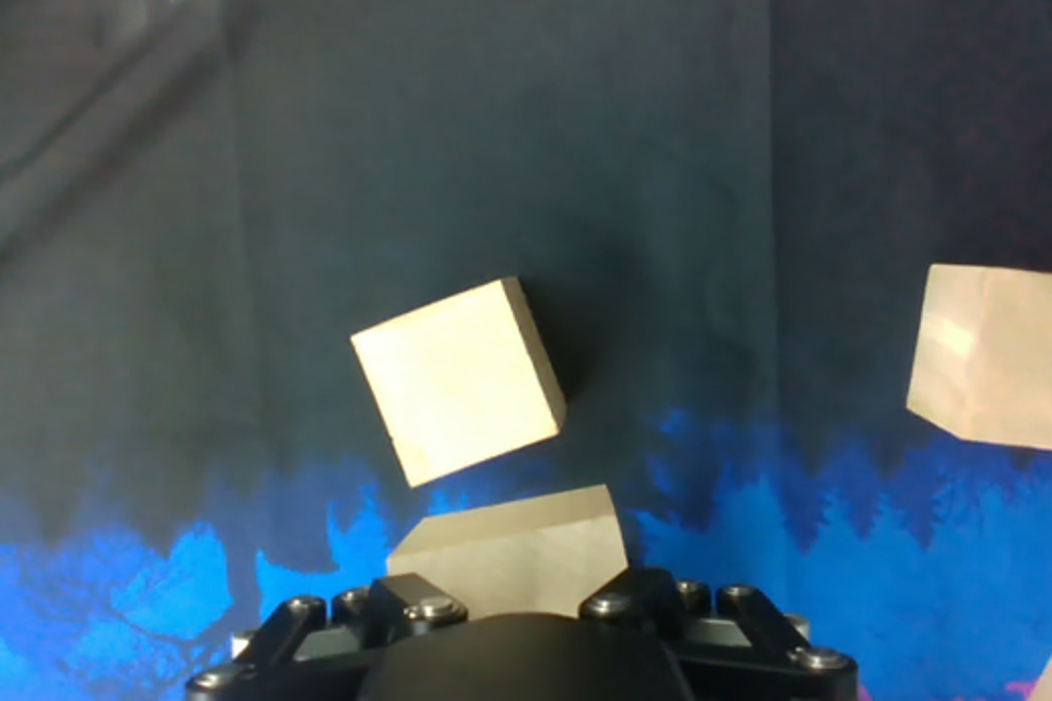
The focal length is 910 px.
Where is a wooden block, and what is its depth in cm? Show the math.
Position in the image: (455, 360)
Edge pixels: (432, 304), (492, 458)
Apparent size = sqrt((492 - 432)^2 + (458 - 304)^2) = 165 px
Physical size ≈ 5.9 cm
Depth = focal length * physical size / apparent size = 910 * 5.9 / 165 = 32.5 cm
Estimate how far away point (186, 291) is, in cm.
38.8
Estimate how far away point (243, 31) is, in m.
0.377
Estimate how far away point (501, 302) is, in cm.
31.9
